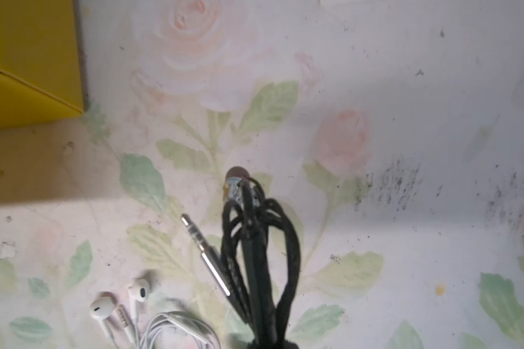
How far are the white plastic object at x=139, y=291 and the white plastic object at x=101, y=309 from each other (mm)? ~41 mm.
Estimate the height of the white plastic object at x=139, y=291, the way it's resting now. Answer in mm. ~16 mm.
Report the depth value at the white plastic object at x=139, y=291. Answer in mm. ~195 mm.
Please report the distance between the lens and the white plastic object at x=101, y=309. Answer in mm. ~206 mm.
